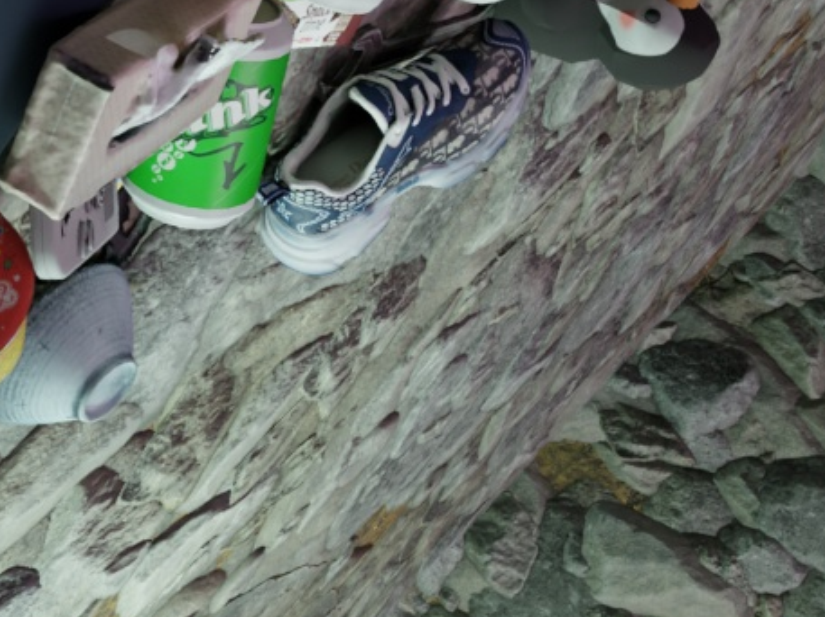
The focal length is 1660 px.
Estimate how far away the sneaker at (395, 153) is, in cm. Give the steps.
Edges: (259, 234), (528, 45)
Real size across the line of sight ≈ 25.7 cm
Size in pixels = √((528 - 259)² + (234 - 45)²) = 329 px
Distance from the camera = focal length × real size / size in pixels = 1660 × 25.7 / 329 = 129.7 cm
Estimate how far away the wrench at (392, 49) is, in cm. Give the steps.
Edges: (322, 79), (491, 6)
Real size across the line of sight ≈ 15.3 cm
Size in pixels = √((491 - 322)² + (79 - 6)²) = 184 px
Distance from the camera = focal length × real size / size in pixels = 1660 × 15.3 / 184 = 138.0 cm
